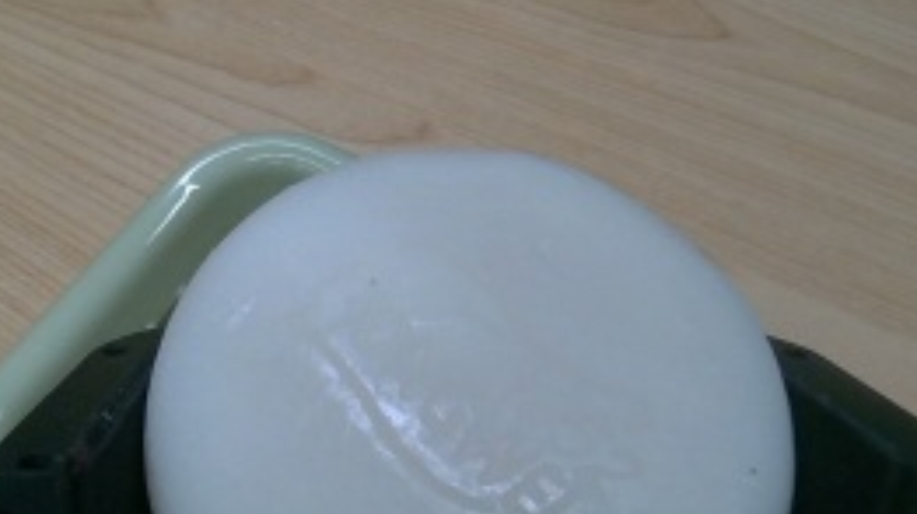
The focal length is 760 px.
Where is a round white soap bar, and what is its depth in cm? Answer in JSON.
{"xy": [470, 449], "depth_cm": 6.9}
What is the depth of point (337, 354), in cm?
7.3
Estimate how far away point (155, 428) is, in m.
0.076
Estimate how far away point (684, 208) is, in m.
0.162
